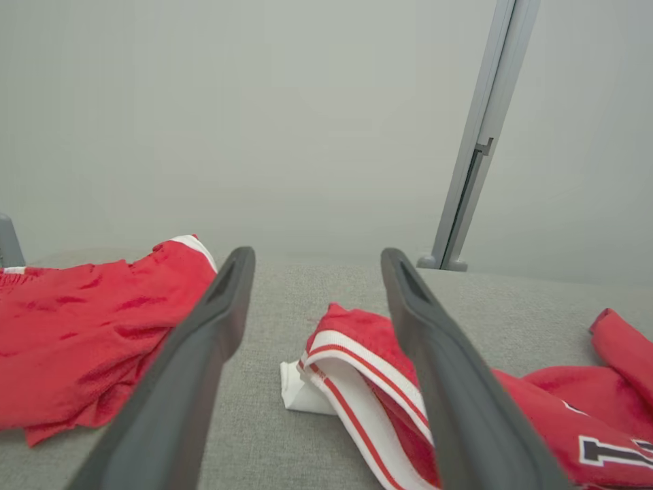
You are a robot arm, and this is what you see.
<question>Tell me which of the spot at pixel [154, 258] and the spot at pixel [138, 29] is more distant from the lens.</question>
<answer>Between the spot at pixel [138, 29] and the spot at pixel [154, 258], the one that lies farther from the camera is the spot at pixel [138, 29].</answer>
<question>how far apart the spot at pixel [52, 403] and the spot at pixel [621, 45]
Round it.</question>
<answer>The distance separating the spot at pixel [52, 403] and the spot at pixel [621, 45] is roughly 0.86 meters.</answer>
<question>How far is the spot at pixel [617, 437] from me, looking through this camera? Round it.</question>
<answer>The camera depth at the spot at pixel [617, 437] is 0.17 meters.</answer>
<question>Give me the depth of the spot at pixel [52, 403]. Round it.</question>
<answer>From the lens, the spot at pixel [52, 403] is about 0.18 meters away.</answer>
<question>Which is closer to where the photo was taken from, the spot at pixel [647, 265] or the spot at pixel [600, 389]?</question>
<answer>Comparing the spot at pixel [647, 265] with the spot at pixel [600, 389], the nearer to the camera is the spot at pixel [600, 389].</answer>
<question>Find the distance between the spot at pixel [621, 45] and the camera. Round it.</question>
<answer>From the lens, the spot at pixel [621, 45] is about 0.53 meters away.</answer>
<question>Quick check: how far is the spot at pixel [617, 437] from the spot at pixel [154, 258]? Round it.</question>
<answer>The vector from the spot at pixel [617, 437] to the spot at pixel [154, 258] has a length of 0.36 meters.</answer>
